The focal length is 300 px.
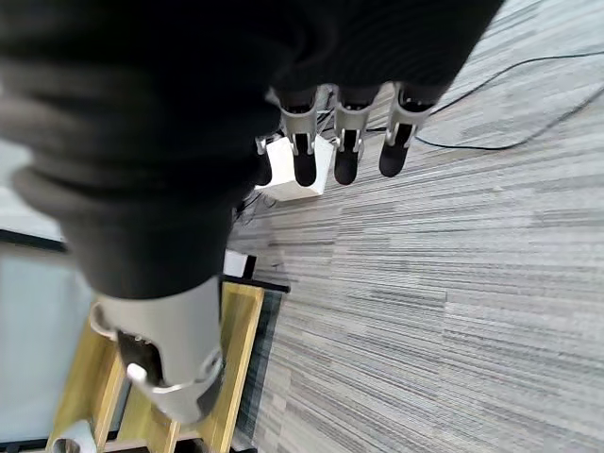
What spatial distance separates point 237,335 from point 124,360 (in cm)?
99.2

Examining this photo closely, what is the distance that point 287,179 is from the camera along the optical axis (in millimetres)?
1004

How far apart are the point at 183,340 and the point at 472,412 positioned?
661 millimetres

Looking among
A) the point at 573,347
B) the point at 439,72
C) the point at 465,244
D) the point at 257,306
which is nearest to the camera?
the point at 439,72

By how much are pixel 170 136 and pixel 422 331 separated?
0.708 m

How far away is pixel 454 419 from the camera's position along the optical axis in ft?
1.823

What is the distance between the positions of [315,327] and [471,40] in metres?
0.854

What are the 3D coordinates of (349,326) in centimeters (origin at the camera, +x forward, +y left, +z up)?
(78.5, -15.9, -22.6)

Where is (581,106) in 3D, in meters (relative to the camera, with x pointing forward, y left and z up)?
(0.547, -0.551, 0.256)

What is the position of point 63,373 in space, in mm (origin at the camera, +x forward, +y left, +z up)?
(858, 666, -388)

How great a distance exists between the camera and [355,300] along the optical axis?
0.795 m

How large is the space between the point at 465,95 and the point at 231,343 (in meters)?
0.987

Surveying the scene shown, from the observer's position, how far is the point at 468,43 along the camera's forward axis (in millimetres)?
72

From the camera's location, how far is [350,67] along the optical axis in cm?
7.2

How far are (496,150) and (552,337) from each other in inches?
15.33

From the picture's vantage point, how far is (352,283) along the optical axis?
817 mm

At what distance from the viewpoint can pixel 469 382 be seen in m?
0.556

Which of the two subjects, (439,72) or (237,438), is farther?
(237,438)

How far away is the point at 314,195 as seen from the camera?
1040 mm

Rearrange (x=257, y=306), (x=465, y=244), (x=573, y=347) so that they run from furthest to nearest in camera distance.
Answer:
(x=257, y=306) > (x=465, y=244) > (x=573, y=347)

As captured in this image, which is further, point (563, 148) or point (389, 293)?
point (389, 293)

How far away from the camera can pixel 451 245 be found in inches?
25.79

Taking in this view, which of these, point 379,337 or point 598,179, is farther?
point 379,337
